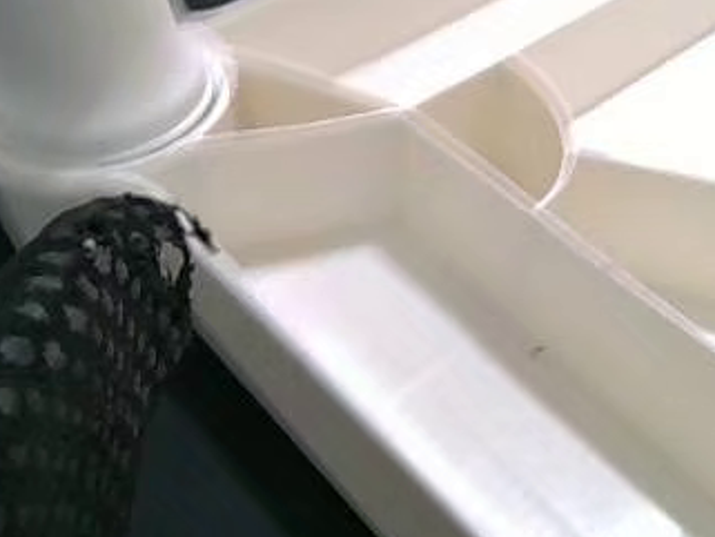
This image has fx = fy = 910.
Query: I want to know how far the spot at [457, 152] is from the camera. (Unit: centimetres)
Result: Roughly 17.0cm.
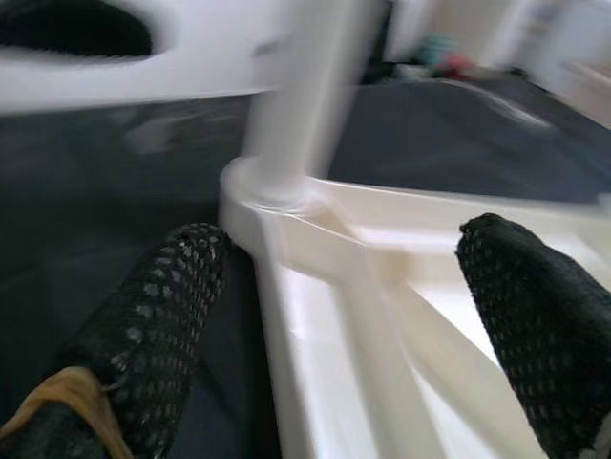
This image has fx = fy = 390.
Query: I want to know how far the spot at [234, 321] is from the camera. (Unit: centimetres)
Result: Roughly 17.9cm.
